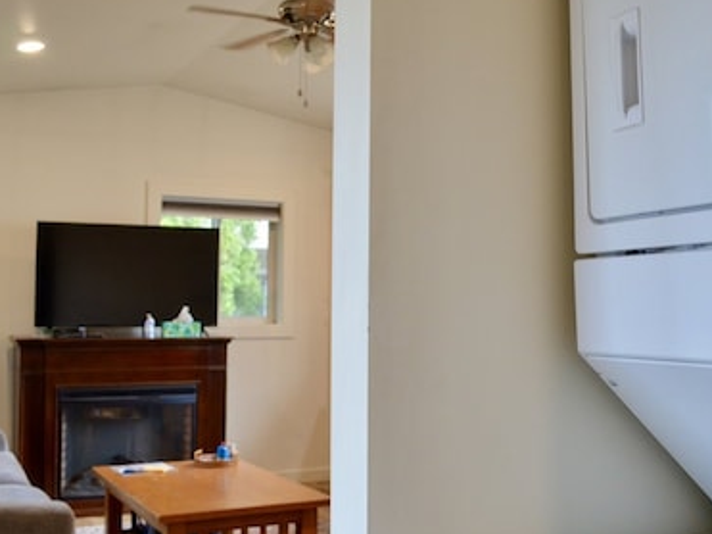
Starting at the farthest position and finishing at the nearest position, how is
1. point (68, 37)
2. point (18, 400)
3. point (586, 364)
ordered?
point (18, 400)
point (68, 37)
point (586, 364)

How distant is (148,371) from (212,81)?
1.89 meters

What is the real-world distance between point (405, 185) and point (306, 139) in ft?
18.2

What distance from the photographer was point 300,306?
6559 mm

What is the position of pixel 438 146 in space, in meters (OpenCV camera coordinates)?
(0.11, -0.16, 1.19)

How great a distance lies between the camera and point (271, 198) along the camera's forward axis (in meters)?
6.50

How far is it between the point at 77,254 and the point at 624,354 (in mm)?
5003

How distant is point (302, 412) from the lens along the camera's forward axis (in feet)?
21.5

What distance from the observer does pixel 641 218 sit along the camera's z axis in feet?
3.60

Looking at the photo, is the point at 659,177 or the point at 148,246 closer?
the point at 659,177

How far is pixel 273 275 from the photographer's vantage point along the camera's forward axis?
6626 millimetres

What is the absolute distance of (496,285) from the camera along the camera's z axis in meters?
1.23

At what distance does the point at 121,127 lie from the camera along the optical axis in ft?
20.0

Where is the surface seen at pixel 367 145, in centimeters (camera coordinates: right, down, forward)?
(2, -15, 115)

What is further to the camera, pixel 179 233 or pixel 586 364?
pixel 179 233

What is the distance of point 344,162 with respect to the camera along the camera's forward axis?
3.96 feet

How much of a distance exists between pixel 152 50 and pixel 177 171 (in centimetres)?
118

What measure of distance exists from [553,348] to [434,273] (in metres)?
0.22

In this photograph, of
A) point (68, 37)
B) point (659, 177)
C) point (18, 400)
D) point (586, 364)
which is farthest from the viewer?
point (18, 400)

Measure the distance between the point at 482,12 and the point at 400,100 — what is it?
0.19 metres

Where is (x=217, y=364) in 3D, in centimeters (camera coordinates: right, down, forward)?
(-87, 61, 587)

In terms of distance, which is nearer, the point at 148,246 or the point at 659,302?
the point at 659,302

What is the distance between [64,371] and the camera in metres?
5.52
